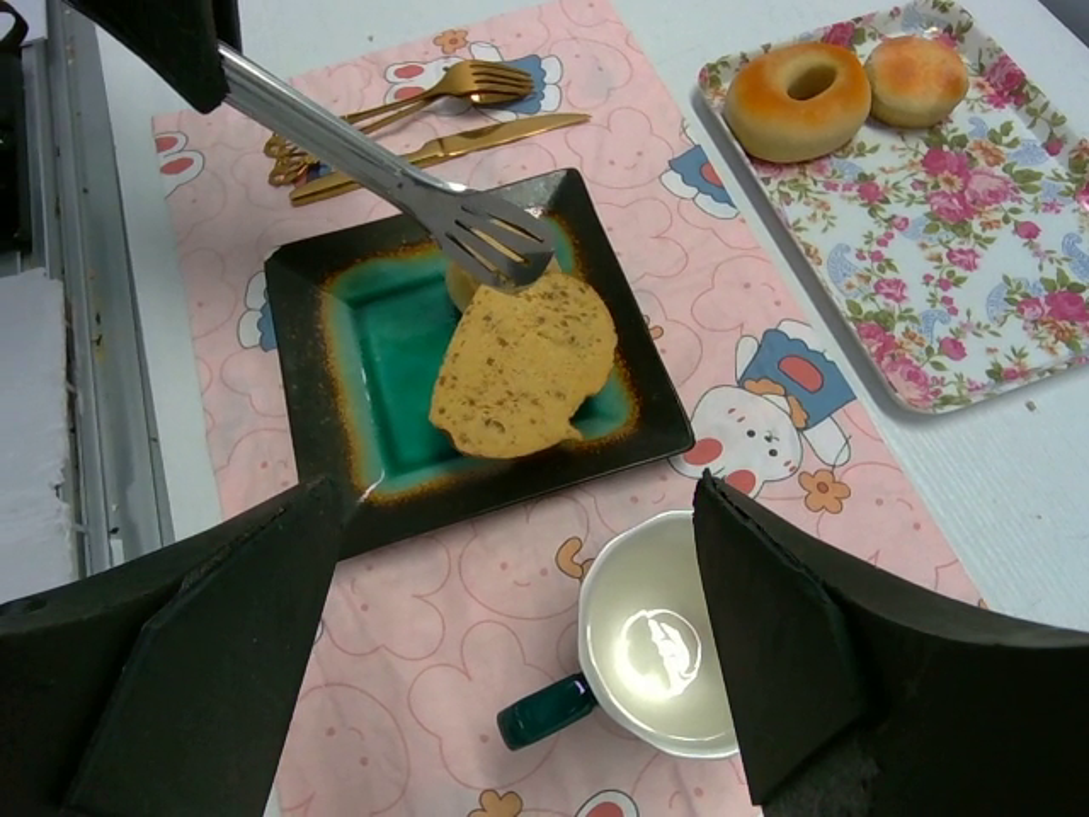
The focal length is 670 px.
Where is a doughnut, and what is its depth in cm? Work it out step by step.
Position in the image: (797, 102)
Edges: (728, 128), (867, 76)
Size in pixels = √((867 - 728)² + (128 - 76)²) = 148 px
Physical size ≈ 9.3 cm
Depth = focal length × physical size / size in pixels = 670 × 9.3 / 148 = 42.1 cm
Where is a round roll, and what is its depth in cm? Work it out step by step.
Position in the image: (916, 77)
Edges: (872, 86), (967, 75)
Size in pixels = √((967 - 872)² + (86 - 75)²) = 96 px
Physical size ≈ 5.9 cm
Depth = focal length × physical size / size in pixels = 670 × 5.9 / 96 = 41.2 cm
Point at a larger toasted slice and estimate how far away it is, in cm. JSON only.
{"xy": [519, 366], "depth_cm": 34.6}
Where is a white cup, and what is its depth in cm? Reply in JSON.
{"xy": [664, 639], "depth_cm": 32.4}
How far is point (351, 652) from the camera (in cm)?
33.5
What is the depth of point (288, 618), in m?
0.12
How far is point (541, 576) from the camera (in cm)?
34.3
